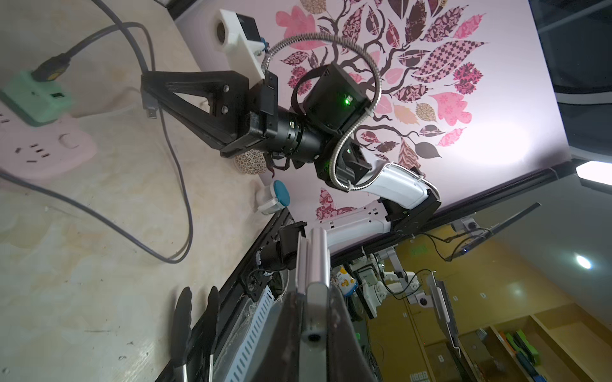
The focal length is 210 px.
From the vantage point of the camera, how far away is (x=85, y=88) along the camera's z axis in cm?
33.8

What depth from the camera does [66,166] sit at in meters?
0.253

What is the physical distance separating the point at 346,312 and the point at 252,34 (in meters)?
0.265

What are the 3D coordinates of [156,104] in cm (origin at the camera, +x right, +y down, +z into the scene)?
(-12.9, -6.3, 18.2)

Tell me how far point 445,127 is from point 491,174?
21.8 cm

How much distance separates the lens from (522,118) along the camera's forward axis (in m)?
0.670

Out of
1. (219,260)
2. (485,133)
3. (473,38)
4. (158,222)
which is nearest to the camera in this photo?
(158,222)

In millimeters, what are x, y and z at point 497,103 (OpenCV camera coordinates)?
(593, -235, 671)

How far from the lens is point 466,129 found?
70.1 cm

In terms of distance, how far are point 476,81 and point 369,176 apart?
607 mm

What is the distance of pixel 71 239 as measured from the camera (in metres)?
0.252

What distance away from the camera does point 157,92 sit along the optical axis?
174 mm

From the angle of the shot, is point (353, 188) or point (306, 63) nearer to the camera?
point (353, 188)

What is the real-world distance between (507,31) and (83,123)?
1019 mm

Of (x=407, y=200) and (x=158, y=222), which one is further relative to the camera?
(x=407, y=200)

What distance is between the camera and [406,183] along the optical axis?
391 mm

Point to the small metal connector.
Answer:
(151, 111)

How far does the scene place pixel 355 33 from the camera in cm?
68.2
